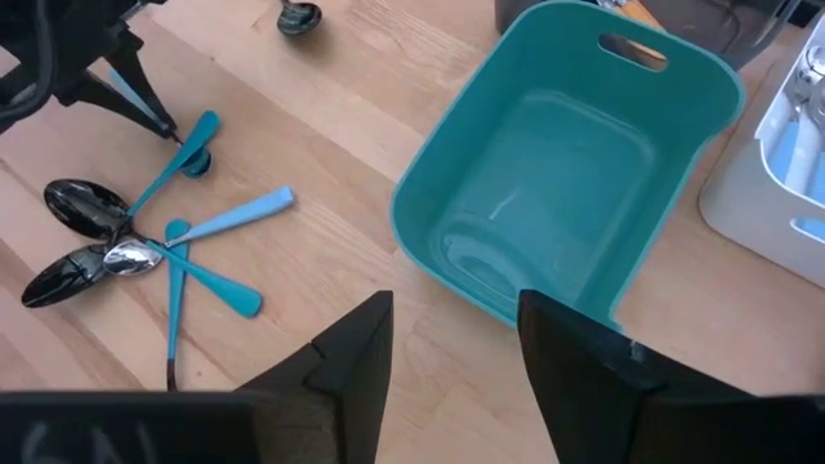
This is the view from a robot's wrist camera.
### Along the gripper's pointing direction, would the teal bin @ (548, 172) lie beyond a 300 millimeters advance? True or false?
False.

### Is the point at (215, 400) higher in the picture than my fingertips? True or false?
False.

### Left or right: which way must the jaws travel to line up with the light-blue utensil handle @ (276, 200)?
Left for the light-blue utensil handle @ (276, 200).

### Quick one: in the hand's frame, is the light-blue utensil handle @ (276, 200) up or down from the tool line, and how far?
You'd move 34 millimeters down.

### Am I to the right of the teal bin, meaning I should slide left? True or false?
False.

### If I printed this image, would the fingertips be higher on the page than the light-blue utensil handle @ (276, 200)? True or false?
False.

